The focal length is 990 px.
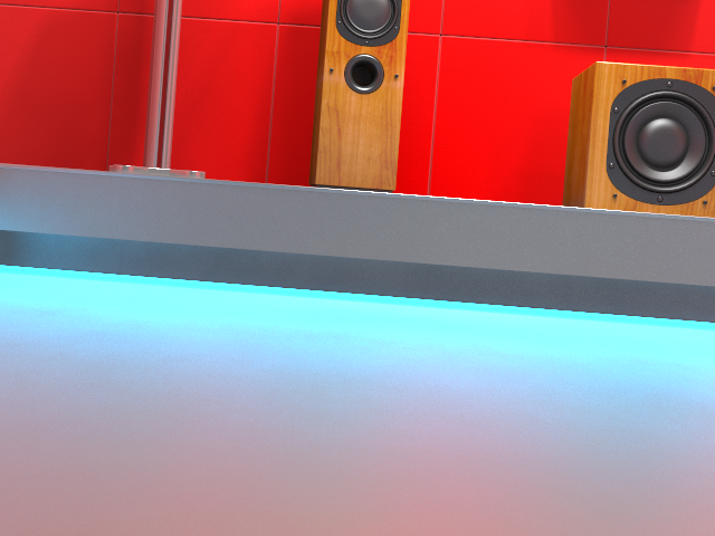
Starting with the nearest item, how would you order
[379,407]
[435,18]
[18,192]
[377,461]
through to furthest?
[377,461] < [379,407] < [18,192] < [435,18]

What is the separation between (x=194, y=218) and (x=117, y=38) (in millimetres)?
1043

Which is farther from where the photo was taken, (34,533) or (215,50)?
(215,50)

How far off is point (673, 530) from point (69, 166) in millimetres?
2614

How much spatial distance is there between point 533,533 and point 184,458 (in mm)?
309

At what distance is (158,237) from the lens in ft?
7.45

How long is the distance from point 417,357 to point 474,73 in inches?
65.3

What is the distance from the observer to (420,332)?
5.98 feet

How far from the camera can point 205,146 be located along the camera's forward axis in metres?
3.04

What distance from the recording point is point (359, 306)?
2172 mm

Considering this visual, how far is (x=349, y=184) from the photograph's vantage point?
8.13 ft

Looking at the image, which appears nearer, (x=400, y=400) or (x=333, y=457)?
(x=333, y=457)

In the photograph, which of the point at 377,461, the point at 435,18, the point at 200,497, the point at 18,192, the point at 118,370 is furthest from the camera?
the point at 435,18

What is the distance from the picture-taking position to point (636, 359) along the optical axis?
1.69 m

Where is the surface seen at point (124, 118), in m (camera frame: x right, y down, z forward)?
(-0.72, -0.46, 3.05)

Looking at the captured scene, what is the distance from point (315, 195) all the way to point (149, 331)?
75 centimetres

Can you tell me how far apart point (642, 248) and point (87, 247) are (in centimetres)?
134

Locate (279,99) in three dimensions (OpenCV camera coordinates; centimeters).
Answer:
(-24, -52, 302)

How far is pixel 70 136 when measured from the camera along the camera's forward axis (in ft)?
10.0

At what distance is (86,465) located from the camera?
0.83m

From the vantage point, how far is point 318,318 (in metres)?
1.90

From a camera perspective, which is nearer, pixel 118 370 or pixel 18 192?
pixel 118 370

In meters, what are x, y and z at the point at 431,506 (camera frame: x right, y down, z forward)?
(0.06, 0.19, 0.79)
